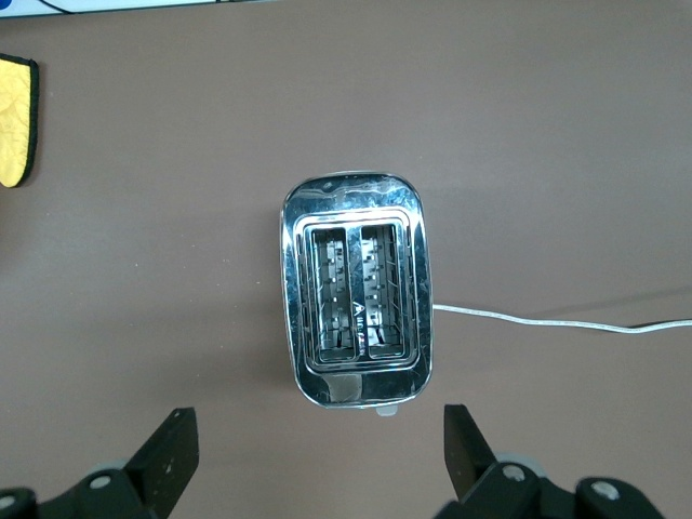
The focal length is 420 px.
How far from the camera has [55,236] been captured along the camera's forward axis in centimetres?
61.0

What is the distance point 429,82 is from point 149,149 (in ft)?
1.382

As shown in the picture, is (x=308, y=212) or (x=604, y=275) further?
(x=604, y=275)

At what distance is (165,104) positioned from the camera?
1.992 feet

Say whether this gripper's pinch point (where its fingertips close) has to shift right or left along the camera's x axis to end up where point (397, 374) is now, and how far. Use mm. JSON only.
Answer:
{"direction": "right", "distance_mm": 62}

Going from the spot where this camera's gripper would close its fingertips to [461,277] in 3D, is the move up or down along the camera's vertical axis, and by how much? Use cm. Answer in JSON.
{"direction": "up", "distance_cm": 3.6}

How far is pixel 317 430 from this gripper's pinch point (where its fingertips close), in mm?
508

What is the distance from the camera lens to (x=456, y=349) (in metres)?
0.625

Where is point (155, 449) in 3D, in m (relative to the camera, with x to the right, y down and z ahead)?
(-0.056, 0.054, 0.120)

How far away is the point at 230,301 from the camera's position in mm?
620

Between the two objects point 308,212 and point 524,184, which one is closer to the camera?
point 308,212

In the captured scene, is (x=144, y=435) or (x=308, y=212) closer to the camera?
(x=308, y=212)

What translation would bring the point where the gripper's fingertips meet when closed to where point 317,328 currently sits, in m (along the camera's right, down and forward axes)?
(-0.022, 0.011, 0.280)

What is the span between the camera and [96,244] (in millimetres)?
612

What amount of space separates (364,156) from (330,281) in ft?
0.701

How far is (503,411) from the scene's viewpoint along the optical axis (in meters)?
0.630

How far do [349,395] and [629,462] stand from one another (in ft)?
1.635

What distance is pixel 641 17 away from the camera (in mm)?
606

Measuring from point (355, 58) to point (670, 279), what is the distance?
0.574 metres

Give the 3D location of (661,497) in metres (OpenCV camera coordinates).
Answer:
(0.479, 0.363, 0.638)

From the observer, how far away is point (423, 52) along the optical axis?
0.606m

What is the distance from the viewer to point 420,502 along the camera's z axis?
637 millimetres

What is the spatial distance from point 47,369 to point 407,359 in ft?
1.780

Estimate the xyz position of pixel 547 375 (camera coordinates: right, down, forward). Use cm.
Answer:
(30.1, 17.3, 62.8)

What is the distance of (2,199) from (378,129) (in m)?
0.561
